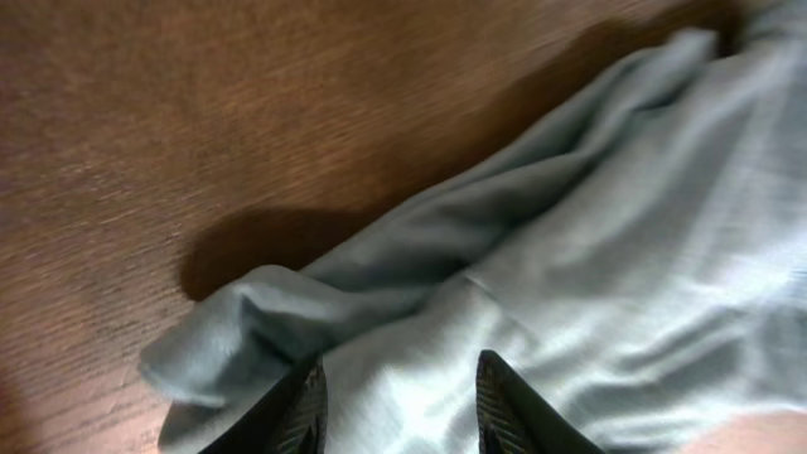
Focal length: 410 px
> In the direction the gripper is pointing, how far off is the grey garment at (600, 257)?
4.6 centimetres
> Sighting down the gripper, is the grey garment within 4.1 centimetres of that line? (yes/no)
no
